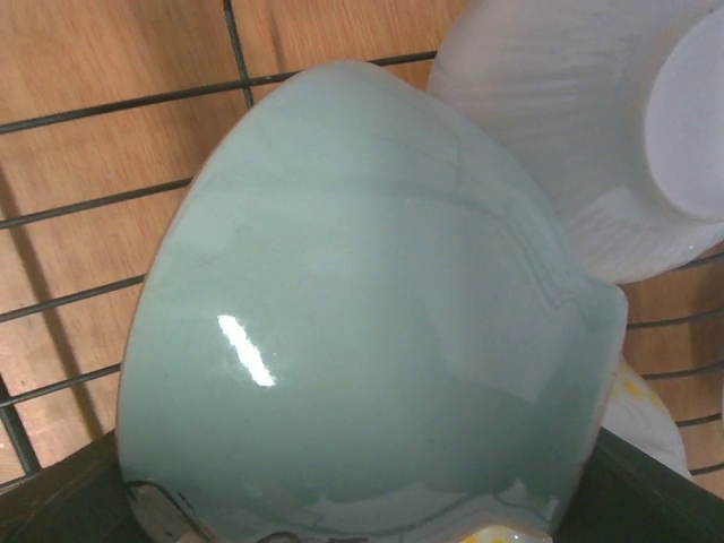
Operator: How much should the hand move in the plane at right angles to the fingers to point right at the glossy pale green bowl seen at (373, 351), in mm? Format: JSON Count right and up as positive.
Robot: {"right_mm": 2, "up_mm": 30}
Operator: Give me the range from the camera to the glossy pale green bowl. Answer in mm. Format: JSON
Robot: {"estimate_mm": 69}
